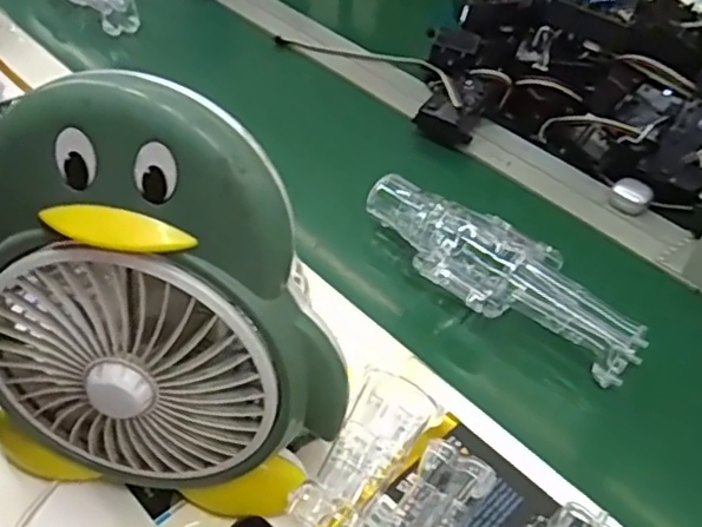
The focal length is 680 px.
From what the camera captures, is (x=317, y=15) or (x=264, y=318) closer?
(x=264, y=318)

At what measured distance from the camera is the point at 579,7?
84.2 centimetres

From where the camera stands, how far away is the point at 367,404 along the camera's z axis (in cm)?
52.9

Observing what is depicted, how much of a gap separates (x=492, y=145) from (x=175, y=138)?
0.613 metres

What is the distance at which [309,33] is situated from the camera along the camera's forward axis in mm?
1070

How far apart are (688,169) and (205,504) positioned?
25.49 inches

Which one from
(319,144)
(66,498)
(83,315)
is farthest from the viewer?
(319,144)

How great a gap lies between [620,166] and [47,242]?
67.6cm

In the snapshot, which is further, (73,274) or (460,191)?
(460,191)

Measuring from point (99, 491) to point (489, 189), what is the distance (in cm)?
56.7

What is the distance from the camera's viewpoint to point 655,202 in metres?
0.809

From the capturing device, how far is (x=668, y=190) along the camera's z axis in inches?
31.55

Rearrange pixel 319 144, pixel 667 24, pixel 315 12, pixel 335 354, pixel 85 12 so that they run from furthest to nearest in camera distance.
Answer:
pixel 315 12 > pixel 85 12 > pixel 319 144 > pixel 667 24 > pixel 335 354

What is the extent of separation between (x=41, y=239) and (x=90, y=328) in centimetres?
5.6

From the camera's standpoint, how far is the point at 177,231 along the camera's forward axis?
0.352m

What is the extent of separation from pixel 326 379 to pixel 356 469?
0.316ft

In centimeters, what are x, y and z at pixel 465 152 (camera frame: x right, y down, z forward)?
(14.5, -14.0, 86.5)

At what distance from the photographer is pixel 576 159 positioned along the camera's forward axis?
89.7 centimetres

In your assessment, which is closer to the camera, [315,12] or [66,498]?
[66,498]

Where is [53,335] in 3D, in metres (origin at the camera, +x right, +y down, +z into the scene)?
(-0.176, 0.043, 0.400)

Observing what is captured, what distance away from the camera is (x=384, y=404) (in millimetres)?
529

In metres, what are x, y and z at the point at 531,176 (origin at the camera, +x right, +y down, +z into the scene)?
(0.220, -0.107, 0.837)

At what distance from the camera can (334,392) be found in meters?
0.433
